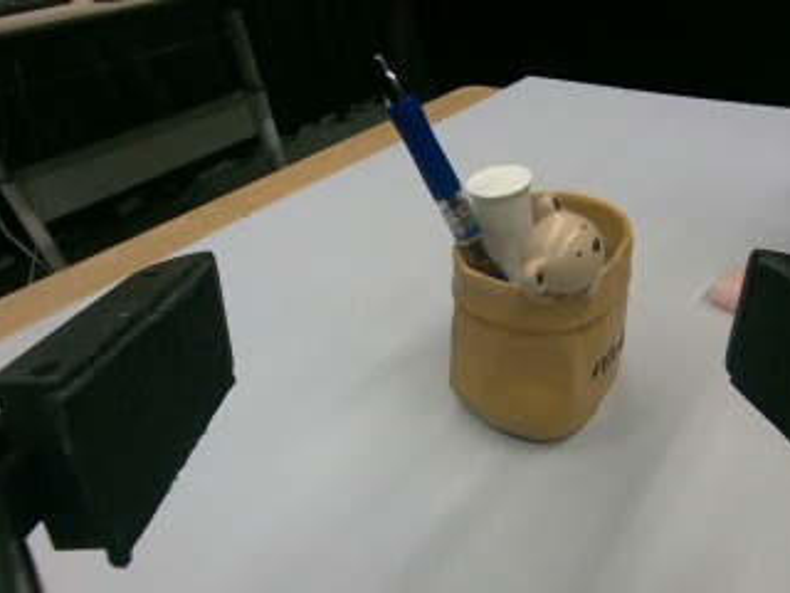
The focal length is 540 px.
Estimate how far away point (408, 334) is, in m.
0.295
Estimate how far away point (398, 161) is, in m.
0.483
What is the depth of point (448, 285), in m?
0.328
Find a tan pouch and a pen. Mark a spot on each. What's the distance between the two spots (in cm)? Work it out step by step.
Tan pouch: at (536, 352), depth ≈ 20.1 cm
Pen: at (406, 105), depth ≈ 18.5 cm
Offset in the image plane ≈ 9.9 cm
Depth offset = 20.1 - 18.5 = 1.6 cm
Total distance = √(offset in the image plane² + depth offset²) = √(9.9² + 1.6²) = 10.0 cm
